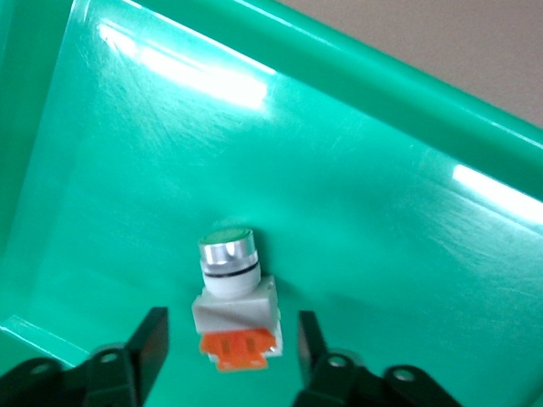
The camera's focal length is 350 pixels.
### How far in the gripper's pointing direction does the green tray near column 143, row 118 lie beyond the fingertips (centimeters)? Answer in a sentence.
For the fingertips to be even with the green tray near column 143, row 118, the arm must advance 2.2 cm.

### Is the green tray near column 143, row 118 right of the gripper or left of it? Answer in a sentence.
The green tray near column 143, row 118 is positioned to the gripper's left.

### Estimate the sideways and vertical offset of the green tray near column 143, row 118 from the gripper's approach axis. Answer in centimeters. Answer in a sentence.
To center the green tray near column 143, row 118 on the tool axis, the gripper moves 4.5 cm to the left and 10.5 cm up.

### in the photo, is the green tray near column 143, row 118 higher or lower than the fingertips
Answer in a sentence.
In the photo, the green tray near column 143, row 118 appears higher than the fingertips.

